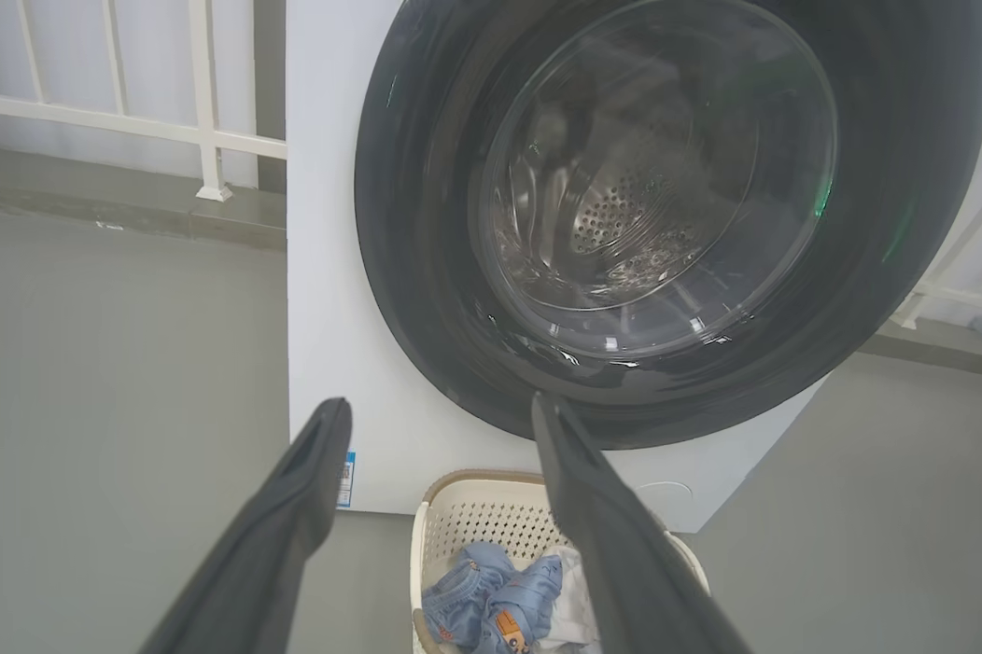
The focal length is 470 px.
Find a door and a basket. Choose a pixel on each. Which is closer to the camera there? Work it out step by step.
Door: pixel (416, 280), depth ≈ 38.8 cm
Basket: pixel (455, 521), depth ≈ 56.3 cm
Comparison: 38.8 < 56.3
Closer: door
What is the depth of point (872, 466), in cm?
91.9
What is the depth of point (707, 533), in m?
0.70
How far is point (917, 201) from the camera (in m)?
0.35
